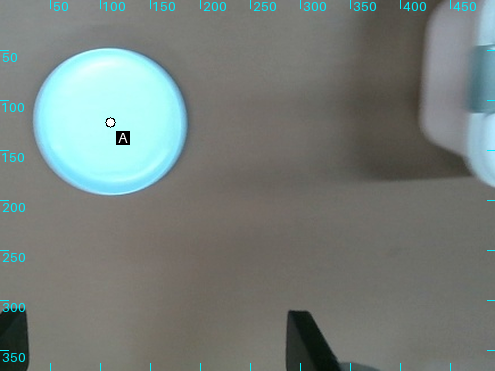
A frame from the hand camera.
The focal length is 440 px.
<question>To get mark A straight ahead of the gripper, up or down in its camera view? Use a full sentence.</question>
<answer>Going by the hand-eye camera, the hand must shift toward mark A up.</answer>
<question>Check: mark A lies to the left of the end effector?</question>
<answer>yes</answer>
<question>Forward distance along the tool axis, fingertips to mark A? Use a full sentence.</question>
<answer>The approach-axis offset between the TCP and mark A is 41.5 cm.</answer>
